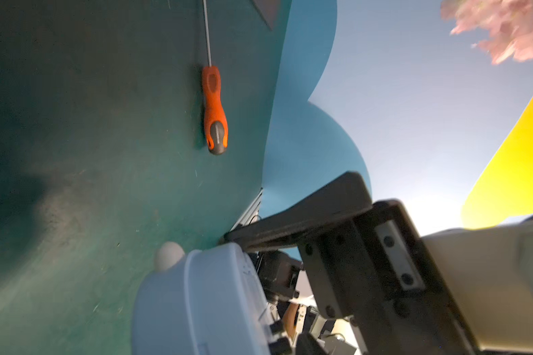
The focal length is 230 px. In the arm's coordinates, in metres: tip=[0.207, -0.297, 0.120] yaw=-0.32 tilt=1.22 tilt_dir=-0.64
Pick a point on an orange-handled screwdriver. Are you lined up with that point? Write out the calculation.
Orange-handled screwdriver: at (215, 125)
Going straight down, the gripper lands at: (45, 253)
Offset right in the image: about 0.175 m
Offset up in the image: about -0.007 m (measured in the arm's xy plane; from this camera angle, the point appears above the landing spot)
Image right, in the arm's axes = (cos(yaw), sin(yaw)) = (cos(-0.32), sin(-0.32)) = (0.949, -0.315)
Image up, in the arm's axes = (-sin(yaw), cos(yaw)) = (0.315, 0.949)
Move = offset right * image right + offset up * image up = 0.175 * (0.949, -0.315) + (-0.007) * (0.315, 0.949) = (0.164, -0.062) m
New position = tip + move = (0.207, -0.297) + (0.164, -0.062) = (0.371, -0.359) m
Distance to move = sqrt(0.164^2 + (-0.062)^2) = 0.175 m
Lined up (within 0.02 m)? 0.175 >= 0.02, so no
